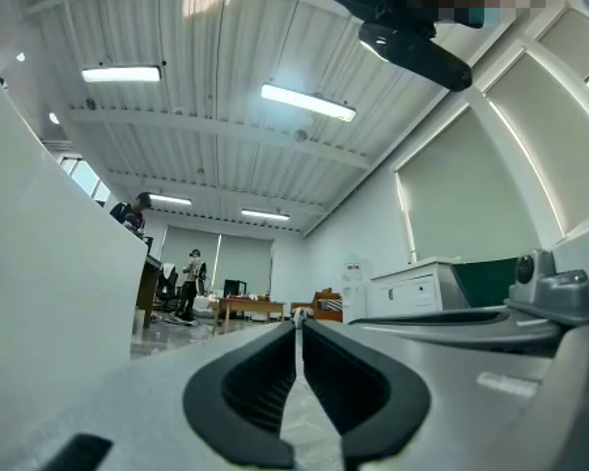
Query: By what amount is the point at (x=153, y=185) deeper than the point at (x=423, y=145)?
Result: How much farther the point at (x=153, y=185) is than the point at (x=423, y=145) from the camera: 142 cm.
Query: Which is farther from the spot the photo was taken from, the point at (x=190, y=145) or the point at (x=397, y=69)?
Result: In terms of distance to the camera, between the point at (x=190, y=145) and the point at (x=397, y=69) the larger belongs to the point at (x=190, y=145).
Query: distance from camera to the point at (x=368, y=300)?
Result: Measured from the camera, the point at (x=368, y=300) is 323 cm away.
